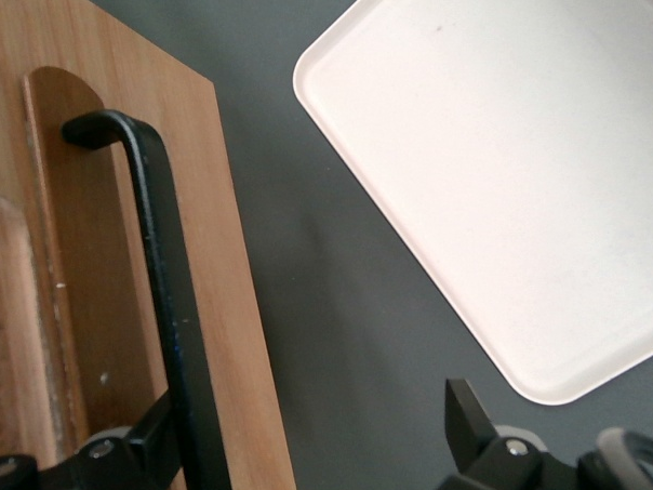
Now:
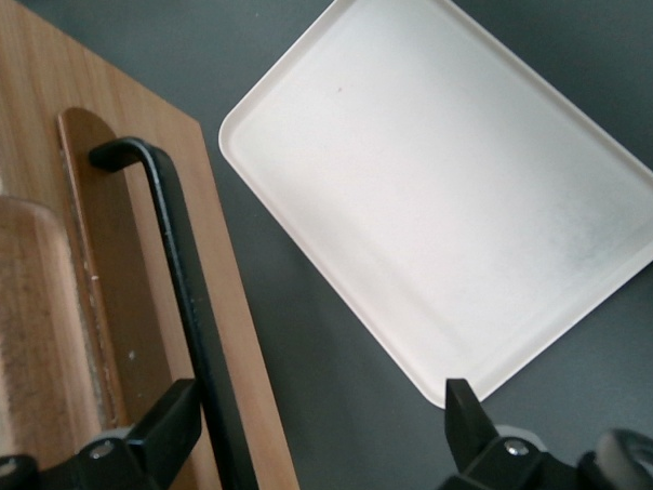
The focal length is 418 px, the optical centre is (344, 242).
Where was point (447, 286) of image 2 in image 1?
[548, 266]
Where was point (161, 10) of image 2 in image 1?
out of view
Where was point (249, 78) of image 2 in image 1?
[331, 9]
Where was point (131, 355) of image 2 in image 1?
moved
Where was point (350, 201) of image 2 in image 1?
[442, 161]
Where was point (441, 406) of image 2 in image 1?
[527, 397]
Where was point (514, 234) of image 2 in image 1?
[638, 213]
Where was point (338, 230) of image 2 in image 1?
[425, 193]
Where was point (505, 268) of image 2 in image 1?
[622, 252]
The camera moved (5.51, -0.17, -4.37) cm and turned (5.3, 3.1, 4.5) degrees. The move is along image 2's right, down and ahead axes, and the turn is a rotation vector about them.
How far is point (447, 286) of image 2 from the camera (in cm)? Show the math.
In image 1: (548, 266)
Lens distortion: small
With the camera's turn undone = (548, 266) rotated by (-5.3, -3.1, -4.5) degrees = (525, 289)
Disparity in x = 525 - 447 = 78 px
Pixels from centre = 525 - 344 = 181 px
Depth = (focal length * move right - pixels from centre * move ahead) / disparity = (418 * 5.51 - 181 * (-4.37)) / 78 = (2303.18 - (-790.97)) / 78 = 3094.15 / 78 = 39.7 cm
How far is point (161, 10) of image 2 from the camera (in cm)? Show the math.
In image 1: out of view, so can't triangulate
Depth ~ 50.0 cm
